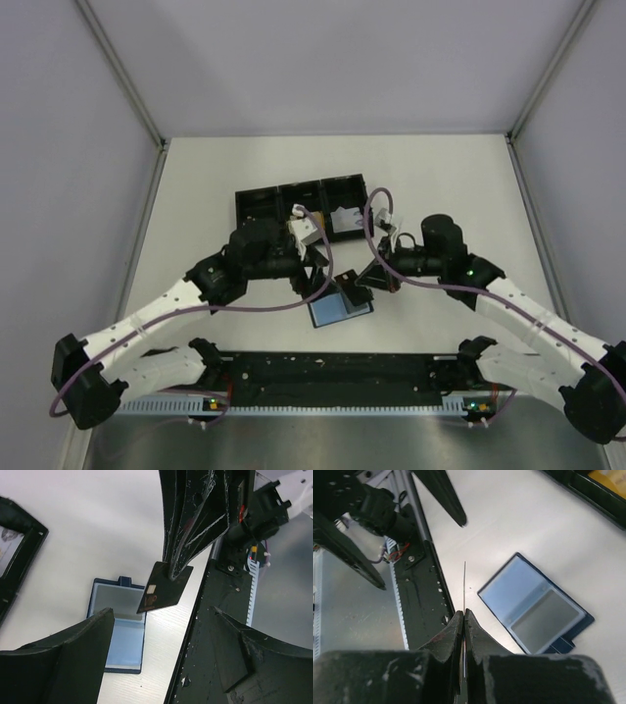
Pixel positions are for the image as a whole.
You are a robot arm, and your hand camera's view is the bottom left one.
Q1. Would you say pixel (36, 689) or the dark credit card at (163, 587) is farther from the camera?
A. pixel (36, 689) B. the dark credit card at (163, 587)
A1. B

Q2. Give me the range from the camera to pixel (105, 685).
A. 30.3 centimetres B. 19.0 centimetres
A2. A

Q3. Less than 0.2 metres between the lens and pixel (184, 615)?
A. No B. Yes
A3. A

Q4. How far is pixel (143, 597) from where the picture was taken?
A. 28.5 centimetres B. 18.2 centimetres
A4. B

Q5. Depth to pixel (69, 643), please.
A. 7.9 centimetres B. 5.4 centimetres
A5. A

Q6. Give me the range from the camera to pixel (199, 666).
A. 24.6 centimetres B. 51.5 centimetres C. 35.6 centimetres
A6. C

